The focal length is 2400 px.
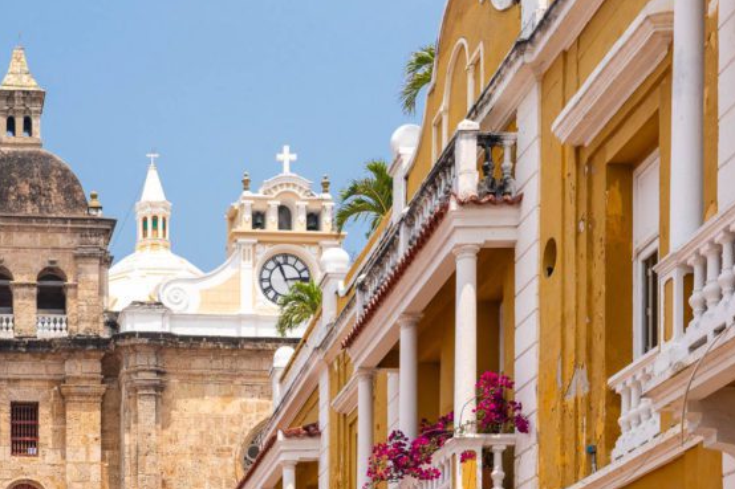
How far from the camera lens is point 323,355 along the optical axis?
3119cm

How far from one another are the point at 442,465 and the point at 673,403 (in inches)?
300

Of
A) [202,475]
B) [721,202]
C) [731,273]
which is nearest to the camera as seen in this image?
[731,273]

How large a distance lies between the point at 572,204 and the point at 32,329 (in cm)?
4814

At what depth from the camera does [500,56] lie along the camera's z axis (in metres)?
21.0

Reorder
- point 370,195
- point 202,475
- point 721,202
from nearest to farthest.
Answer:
point 721,202 < point 370,195 < point 202,475

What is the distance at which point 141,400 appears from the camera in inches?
2495

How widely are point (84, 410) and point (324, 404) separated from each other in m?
33.3

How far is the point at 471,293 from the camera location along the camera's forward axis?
63.7 ft

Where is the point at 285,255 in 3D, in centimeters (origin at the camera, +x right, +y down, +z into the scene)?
(-228, 30, 6702)

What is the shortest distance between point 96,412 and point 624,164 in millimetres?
48033

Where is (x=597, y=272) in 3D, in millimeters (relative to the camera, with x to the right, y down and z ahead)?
(1660, 201, 17253)

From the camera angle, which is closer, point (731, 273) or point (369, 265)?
point (731, 273)

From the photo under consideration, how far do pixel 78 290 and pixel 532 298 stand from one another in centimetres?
4734

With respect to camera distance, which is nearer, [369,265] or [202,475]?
[369,265]

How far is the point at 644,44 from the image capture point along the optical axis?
15562 millimetres

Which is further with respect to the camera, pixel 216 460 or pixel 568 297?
pixel 216 460

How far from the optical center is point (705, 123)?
14.6 metres

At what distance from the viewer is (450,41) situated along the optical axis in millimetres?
23834

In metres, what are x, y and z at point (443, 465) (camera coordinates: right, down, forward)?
(0.63, 1.82, 19.74)

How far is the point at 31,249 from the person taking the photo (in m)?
65.3

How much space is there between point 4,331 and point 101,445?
4.05m

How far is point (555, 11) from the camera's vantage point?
18.0 m
